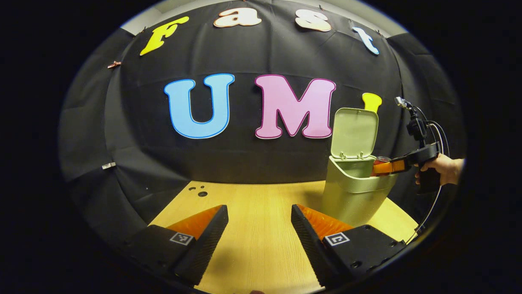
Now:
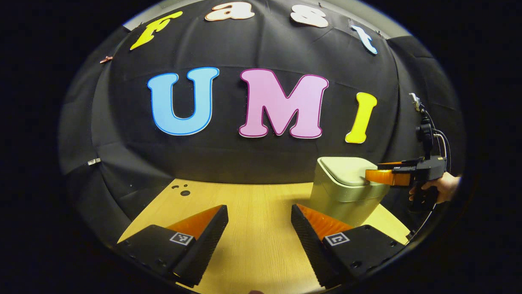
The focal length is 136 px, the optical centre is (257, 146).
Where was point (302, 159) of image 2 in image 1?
[315, 158]
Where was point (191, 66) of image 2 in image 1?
[207, 73]
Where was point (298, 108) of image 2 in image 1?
[309, 110]
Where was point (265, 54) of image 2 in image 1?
[276, 60]
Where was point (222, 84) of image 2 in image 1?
[237, 89]
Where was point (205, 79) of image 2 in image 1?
[222, 85]
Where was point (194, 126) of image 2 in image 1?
[212, 129]
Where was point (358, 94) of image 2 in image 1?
[364, 94]
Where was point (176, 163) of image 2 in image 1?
[193, 165]
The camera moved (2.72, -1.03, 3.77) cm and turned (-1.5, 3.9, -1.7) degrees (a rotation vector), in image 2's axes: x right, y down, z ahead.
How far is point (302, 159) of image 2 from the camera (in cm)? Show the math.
In image 1: (315, 158)
Lens distortion: small
Without the rotation = (315, 158) rotated by (1.5, -3.9, 1.7) degrees = (304, 156)
Shift in y = 156 − 159 = -3 px, too small to triangulate
Depth by eye ≈ 61.1 cm
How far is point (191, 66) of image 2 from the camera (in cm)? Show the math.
In image 1: (207, 73)
Lens distortion: too large to triangulate
Depth by eye ≈ 40.6 cm
